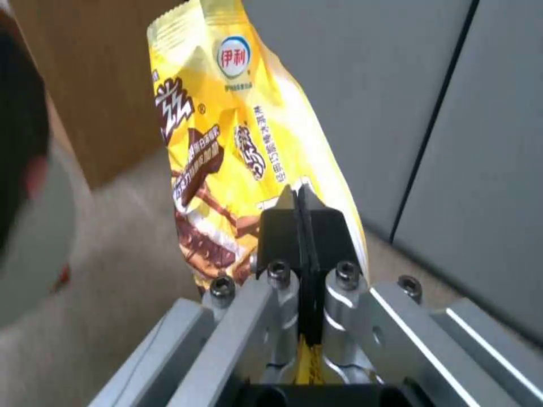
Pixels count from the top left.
Q1. Compute the depth of point (464, 259) in camera coordinates.
A1. Roughly 44.2 cm.

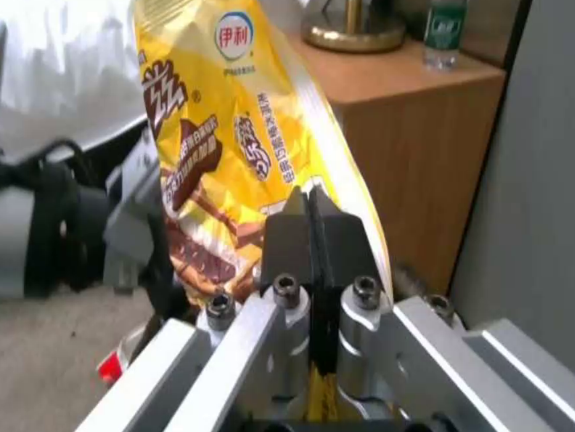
Q2. Compute the depth of point (379, 140) in camera coordinates.
A2. Roughly 47.4 cm.

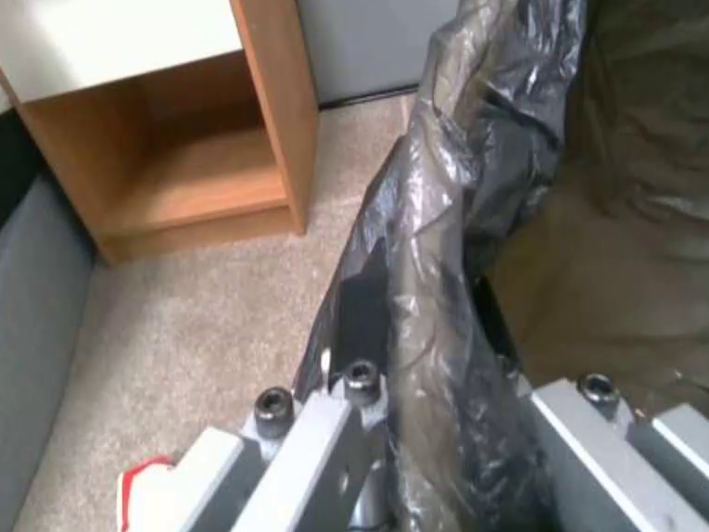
Q3. Compute the depth of point (192, 359) in camera coordinates.
A3. Roughly 70.2 cm.

